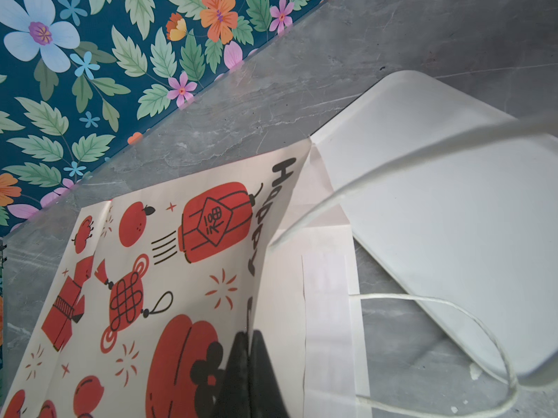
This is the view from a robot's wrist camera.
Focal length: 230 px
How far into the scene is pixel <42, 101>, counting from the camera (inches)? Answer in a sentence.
Seen from the camera, pixel <42, 101> lies at a depth of 12.8in.
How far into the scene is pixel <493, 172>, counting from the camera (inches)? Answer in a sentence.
Seen from the camera, pixel <493, 172> lies at a depth of 11.3in.
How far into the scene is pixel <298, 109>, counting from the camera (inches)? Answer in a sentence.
Seen from the camera, pixel <298, 109> lies at a depth of 15.0in.
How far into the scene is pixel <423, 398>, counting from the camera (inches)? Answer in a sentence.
Seen from the camera, pixel <423, 398> lies at a depth of 8.6in.
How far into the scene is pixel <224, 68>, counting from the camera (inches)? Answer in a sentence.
Seen from the camera, pixel <224, 68> lies at a depth of 18.6in.
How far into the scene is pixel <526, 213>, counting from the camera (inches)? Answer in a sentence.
Seen from the camera, pixel <526, 213> lies at a depth of 10.4in.
